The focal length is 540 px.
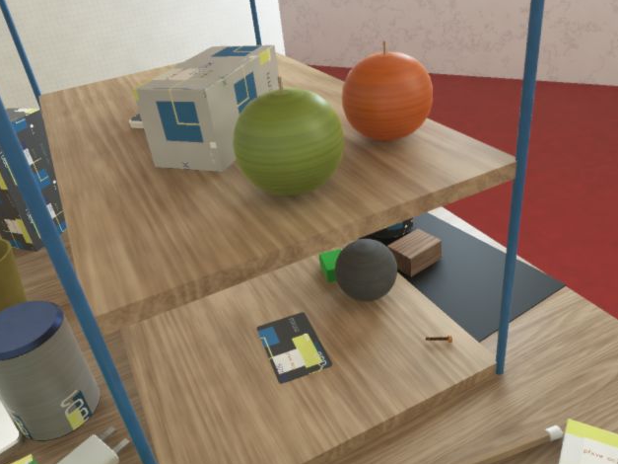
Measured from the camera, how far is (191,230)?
35.6cm

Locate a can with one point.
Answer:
[41, 371]

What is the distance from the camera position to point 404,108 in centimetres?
40.2

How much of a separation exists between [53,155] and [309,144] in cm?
28.7

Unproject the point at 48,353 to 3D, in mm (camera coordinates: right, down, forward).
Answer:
(-218, 102, 453)

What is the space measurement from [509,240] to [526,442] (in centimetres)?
16.1

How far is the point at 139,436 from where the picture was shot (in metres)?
0.336

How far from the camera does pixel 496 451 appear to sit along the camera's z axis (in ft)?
1.391

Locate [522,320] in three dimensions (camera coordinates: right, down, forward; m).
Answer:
(0.220, 0.091, 0.554)

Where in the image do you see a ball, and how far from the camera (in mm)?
(366, 270), 545 mm

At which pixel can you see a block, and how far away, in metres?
[416, 252], 0.628 metres

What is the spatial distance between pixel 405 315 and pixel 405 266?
87mm

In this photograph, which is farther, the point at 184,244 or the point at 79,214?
the point at 79,214

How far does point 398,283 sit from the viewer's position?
60.5cm

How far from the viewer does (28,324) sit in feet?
1.520

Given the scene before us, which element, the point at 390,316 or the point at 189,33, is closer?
the point at 390,316

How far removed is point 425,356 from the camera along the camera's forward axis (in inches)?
20.03

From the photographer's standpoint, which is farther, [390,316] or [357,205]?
[390,316]

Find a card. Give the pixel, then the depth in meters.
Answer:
[293, 348], 0.538 meters

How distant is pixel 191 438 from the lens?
46.1 centimetres

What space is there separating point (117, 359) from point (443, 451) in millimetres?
342
